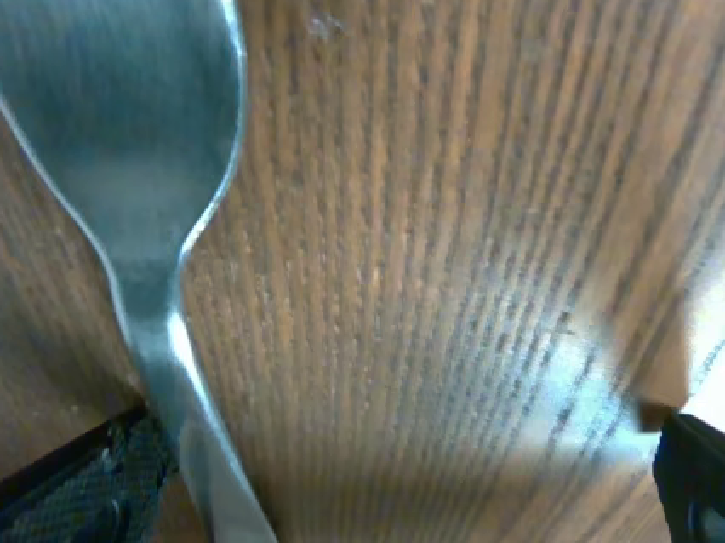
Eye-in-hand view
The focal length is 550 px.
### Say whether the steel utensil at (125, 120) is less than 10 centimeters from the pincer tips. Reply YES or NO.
YES

